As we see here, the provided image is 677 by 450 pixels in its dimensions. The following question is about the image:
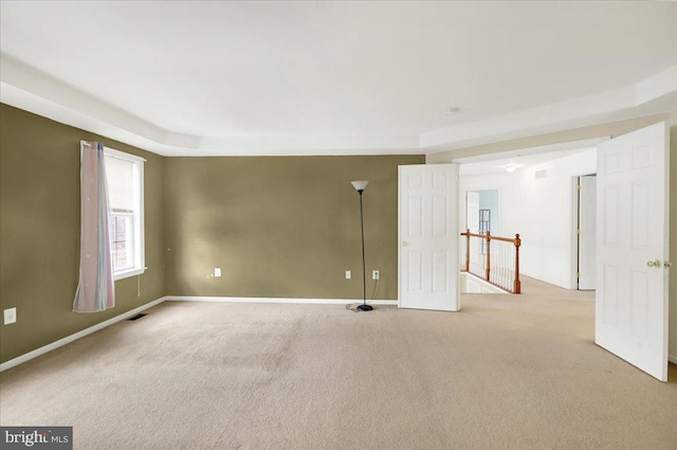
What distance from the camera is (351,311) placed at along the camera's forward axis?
4.30m

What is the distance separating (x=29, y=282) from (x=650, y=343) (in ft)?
18.1

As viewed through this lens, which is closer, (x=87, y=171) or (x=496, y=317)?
(x=87, y=171)

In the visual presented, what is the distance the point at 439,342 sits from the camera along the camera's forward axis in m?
3.20

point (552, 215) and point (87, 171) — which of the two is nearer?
point (87, 171)

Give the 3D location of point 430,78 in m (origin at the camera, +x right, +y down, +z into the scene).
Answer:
(0.78, -1.25, 2.56)

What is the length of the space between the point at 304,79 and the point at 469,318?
3.49m

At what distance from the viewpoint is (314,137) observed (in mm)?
4301

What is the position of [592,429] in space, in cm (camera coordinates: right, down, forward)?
(159, 127, 187)

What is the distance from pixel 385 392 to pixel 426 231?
101 inches

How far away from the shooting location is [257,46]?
80.7 inches

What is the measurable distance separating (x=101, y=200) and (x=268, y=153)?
215 cm

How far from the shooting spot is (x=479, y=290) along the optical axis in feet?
21.5

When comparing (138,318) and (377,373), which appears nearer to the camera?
(377,373)

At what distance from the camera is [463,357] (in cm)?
285

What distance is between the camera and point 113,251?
3951 mm

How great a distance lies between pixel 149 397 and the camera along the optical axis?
87.3 inches

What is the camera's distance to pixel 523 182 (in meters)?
6.98

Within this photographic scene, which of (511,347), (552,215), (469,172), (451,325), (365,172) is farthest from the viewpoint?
(469,172)

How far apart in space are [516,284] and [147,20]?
19.4 ft

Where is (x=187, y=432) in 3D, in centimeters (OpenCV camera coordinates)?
(-93, 128, 186)

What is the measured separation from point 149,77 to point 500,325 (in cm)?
451

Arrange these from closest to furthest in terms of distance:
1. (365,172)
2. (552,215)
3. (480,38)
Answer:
(480,38) → (365,172) → (552,215)
